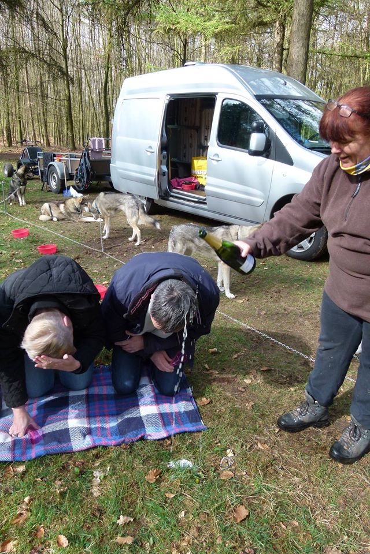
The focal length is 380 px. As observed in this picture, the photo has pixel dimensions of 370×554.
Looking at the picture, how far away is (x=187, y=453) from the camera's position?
263 cm

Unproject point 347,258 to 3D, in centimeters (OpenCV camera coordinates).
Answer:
(90, -10, 213)

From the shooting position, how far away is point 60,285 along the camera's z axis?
221 centimetres

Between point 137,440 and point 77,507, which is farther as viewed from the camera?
point 137,440

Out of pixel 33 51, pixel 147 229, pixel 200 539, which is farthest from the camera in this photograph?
pixel 33 51

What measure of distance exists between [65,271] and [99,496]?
1.36m

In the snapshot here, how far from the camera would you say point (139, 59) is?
15.5m

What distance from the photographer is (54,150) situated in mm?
16734

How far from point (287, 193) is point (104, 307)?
12.5 ft

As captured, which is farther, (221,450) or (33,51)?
(33,51)

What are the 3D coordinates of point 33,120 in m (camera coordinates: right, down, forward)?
(-6.55, -6.75, 16.58)

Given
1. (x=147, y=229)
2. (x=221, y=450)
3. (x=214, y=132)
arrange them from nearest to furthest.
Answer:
(x=221, y=450), (x=214, y=132), (x=147, y=229)

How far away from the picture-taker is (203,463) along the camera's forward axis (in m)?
2.56

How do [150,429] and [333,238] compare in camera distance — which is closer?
[333,238]

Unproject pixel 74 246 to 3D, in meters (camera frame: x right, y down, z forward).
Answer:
(-1.93, -0.53, 6.73)

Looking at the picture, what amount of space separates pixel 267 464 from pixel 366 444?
66 cm

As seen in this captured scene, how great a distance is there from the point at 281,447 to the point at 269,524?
1.95 feet

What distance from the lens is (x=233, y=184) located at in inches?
249

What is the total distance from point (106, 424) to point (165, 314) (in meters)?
1.12

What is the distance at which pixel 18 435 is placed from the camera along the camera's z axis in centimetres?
258

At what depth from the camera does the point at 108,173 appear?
10867 mm

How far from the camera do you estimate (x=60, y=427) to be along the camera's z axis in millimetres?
2721

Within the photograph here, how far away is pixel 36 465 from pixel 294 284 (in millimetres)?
3944
